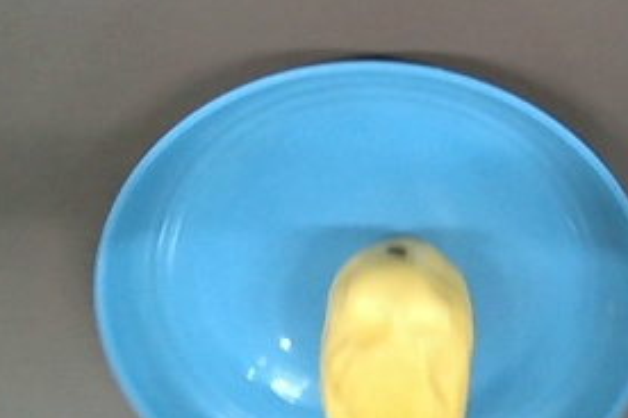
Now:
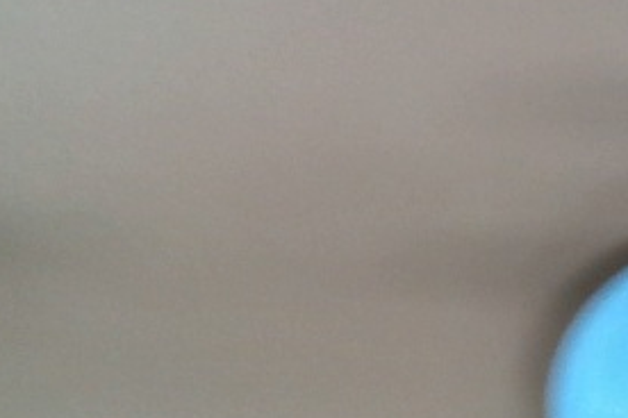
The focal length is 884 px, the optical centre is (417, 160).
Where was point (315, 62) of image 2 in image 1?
out of view
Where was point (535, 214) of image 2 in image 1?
[44, 45]
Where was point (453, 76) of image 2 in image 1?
out of view
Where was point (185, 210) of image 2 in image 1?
out of view
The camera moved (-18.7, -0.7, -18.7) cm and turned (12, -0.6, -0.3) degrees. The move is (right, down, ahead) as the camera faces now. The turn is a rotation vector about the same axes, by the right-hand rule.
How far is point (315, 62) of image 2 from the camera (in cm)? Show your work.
Same point in image 1: out of view, so can't triangulate
Depth ≈ 47.0 cm
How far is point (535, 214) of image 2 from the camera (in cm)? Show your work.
Same point in image 1: (44, 45)
Lens distortion: small
Corrected for the turn = (44, 45) rotated by (-12, 0.6, 0.3) degrees = (57, 229)
Disparity in x = 57 − 535 = -478 px
Pixels from centre = 57 − 417 = -360 px
Depth = (focal length × move right − pixels from centre × move ahead) ÷ disparity = (884 × (-18.7) − (-360) × (-18.7)) ÷ (-478) = (-16530.8 − 6732) ÷ (-478) = -23262.8 ÷ (-478) = 48.7 cm
